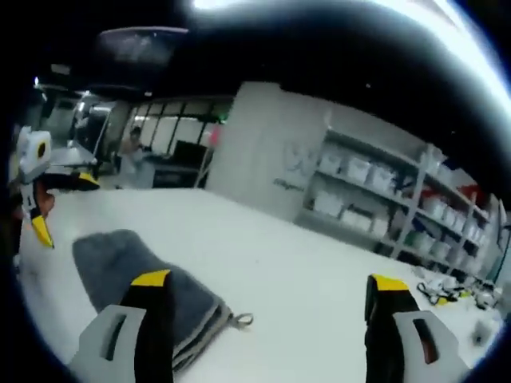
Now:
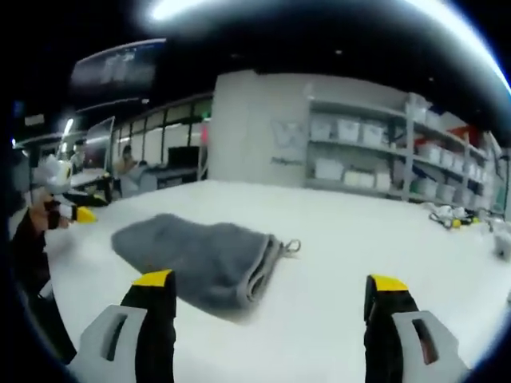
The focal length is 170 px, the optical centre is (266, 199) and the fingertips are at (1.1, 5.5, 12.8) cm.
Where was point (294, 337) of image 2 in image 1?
out of view
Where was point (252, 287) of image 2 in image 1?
[180, 361]
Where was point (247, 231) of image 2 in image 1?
[197, 287]
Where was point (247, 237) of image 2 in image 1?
[195, 297]
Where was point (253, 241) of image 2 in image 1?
[200, 304]
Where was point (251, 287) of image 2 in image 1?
[176, 363]
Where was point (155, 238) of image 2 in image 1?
[110, 262]
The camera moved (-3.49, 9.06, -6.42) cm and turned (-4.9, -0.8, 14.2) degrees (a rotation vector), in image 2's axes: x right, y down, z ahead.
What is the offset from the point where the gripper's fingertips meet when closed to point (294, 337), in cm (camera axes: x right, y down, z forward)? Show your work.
In image 1: out of view, so can't triangulate
Estimated depth: about 13.8 cm
Right of the camera: about 3.0 cm
Down from the camera: about 15.0 cm
From the fingertips = (right, down, depth) - fingertips = (3.0, 15.0, 13.8) - (1.1, 5.5, 12.8) = (1.9, 9.5, 1.0) cm
Is that point where the fingertips would close? no
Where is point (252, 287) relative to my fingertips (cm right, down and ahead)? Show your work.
In image 1: (180, 361)
Lens distortion: too large to triangulate
Estimated depth: about 18.9 cm
Right of the camera: about -1.7 cm
Down from the camera: about 10.9 cm
From the fingertips = (right, down, depth) - fingertips = (-1.7, 10.9, 18.9) - (1.1, 5.5, 12.8) = (-2.8, 5.4, 6.1) cm
Is that point where the fingertips would close? no
